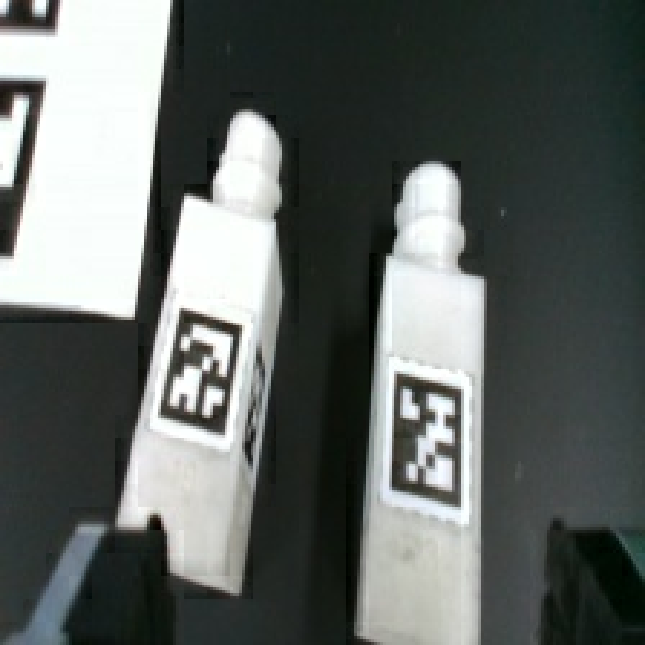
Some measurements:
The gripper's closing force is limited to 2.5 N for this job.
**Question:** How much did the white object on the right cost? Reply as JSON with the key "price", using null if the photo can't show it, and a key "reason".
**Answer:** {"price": null, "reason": "The photo does not show what it cost."}

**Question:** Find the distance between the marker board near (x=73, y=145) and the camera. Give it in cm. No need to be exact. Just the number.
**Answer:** 19

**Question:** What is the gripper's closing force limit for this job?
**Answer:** 2.5 N

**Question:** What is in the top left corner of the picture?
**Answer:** A white sheet with black printed markers

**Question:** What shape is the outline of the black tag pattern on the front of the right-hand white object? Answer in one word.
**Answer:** Rectangular

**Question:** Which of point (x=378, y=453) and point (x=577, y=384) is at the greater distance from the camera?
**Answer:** point (x=577, y=384)

